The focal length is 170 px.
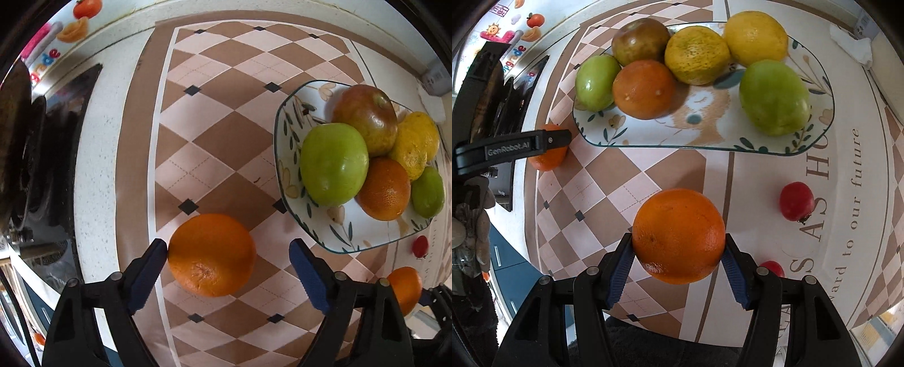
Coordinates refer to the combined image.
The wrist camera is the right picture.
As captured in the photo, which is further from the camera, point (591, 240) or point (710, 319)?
point (591, 240)

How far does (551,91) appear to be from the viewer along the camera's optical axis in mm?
225

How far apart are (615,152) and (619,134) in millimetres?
27

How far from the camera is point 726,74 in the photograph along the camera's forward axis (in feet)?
0.457

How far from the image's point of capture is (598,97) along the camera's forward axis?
0.138m

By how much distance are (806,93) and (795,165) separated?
6.9 centimetres

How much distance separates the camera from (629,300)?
0.176m

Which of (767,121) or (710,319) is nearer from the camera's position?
(767,121)

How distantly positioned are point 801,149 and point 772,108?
0.042 meters

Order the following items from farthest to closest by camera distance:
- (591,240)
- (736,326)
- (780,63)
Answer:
1. (591,240)
2. (736,326)
3. (780,63)

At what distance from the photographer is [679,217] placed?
8.9 cm

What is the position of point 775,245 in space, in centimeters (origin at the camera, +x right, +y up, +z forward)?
(9.0, -5.0, 13.6)

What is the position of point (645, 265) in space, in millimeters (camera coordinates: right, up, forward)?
(-18, -43, 95)

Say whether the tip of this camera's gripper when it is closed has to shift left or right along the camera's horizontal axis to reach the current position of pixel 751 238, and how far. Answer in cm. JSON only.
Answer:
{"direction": "right", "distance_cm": 6.6}

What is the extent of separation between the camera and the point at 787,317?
0.126 meters

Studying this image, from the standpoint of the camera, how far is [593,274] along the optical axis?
68mm

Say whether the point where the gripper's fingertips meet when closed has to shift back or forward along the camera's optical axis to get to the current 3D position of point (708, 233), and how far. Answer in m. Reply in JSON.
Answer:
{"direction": "back", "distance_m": 0.040}

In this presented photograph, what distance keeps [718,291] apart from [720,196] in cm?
9.4

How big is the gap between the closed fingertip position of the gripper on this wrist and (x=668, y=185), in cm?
5.5

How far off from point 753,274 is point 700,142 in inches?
3.88

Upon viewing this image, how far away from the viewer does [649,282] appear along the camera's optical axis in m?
0.168

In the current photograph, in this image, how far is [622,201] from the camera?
176 millimetres

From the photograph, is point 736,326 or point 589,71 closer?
point 589,71

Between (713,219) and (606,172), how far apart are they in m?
0.138

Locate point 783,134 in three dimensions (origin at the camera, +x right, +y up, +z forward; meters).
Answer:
(0.079, 0.043, 0.107)

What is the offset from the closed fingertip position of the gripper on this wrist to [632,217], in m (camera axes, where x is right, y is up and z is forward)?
(-0.045, 0.010, 0.043)

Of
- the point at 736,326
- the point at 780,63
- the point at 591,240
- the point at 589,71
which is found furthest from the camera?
the point at 591,240
